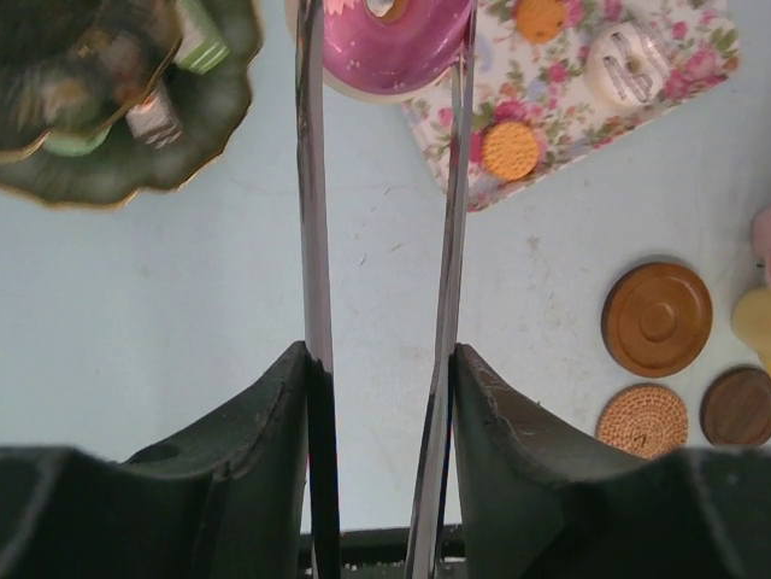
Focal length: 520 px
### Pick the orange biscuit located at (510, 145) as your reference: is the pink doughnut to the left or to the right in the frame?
left

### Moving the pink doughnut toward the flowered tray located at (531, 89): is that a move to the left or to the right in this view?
right

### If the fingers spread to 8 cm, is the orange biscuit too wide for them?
no

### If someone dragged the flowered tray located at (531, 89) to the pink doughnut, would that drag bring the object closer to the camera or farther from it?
closer

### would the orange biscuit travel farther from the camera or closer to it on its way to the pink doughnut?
closer

